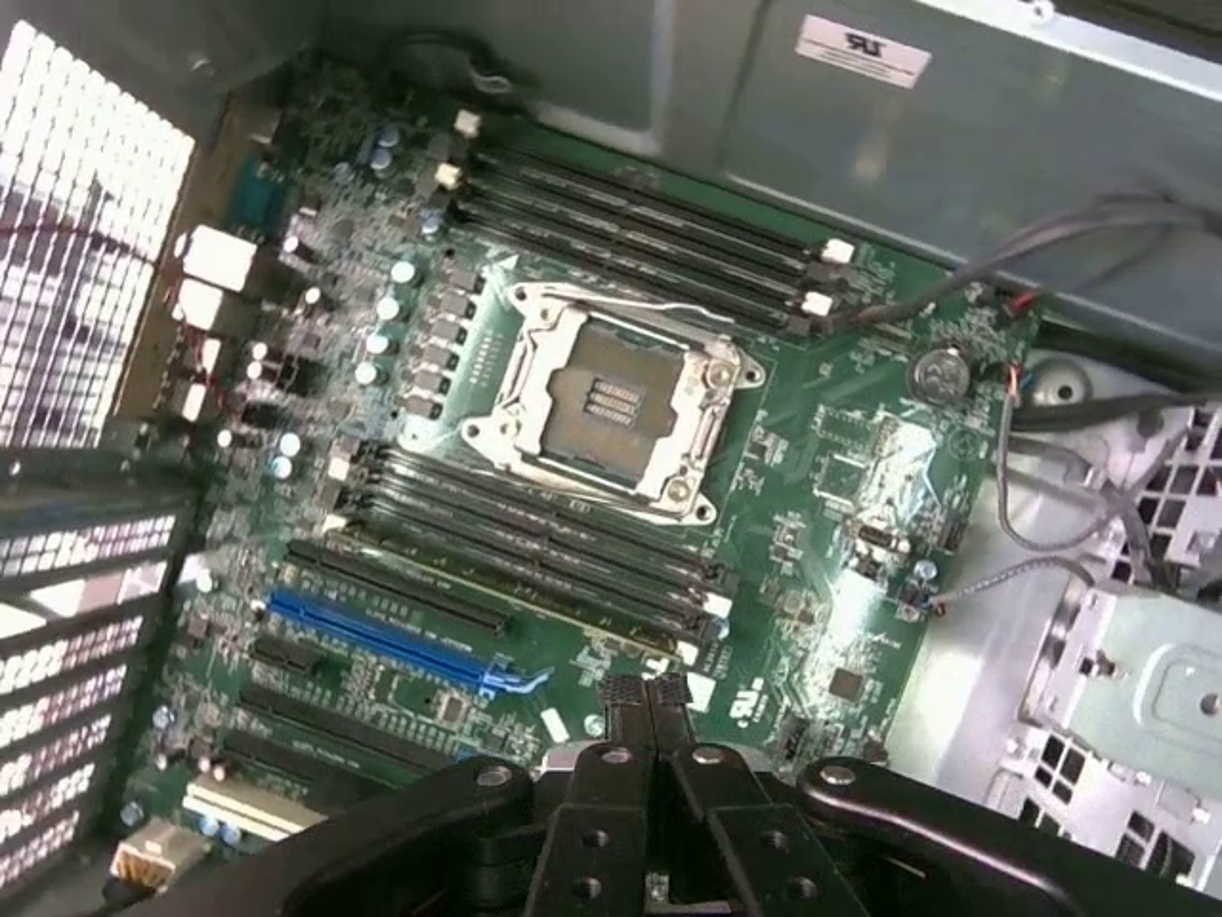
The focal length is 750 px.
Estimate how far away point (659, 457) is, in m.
0.287
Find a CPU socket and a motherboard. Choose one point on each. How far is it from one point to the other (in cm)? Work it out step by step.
CPU socket: pixel (617, 392), depth ≈ 29.0 cm
Motherboard: pixel (558, 434), depth ≈ 29.1 cm
Difference in the image plane ≈ 2.8 cm
Depth difference = 29.1 - 29.0 = 0.1 cm
Straight-line distance = √(difference in the image plane² + depth difference²) = √(2.8² + 0.1²) = 2.8 cm
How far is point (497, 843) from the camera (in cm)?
9.3
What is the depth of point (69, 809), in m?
0.286
